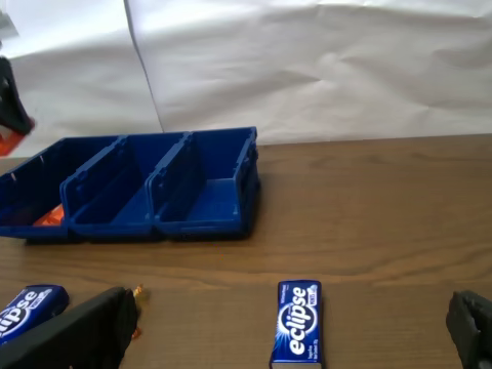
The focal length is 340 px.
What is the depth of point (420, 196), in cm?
44.4
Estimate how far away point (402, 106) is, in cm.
57.4
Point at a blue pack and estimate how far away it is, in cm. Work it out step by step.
Position in the image: (298, 337)
Edges: (277, 324), (320, 324)
Span in pixels = 320 - 277 = 43 px
Actual span ≈ 3.2 cm
Depth = focal length * actual span / span in pixels = 340 * 3.2 / 43 = 25.3 cm
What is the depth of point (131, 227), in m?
0.376
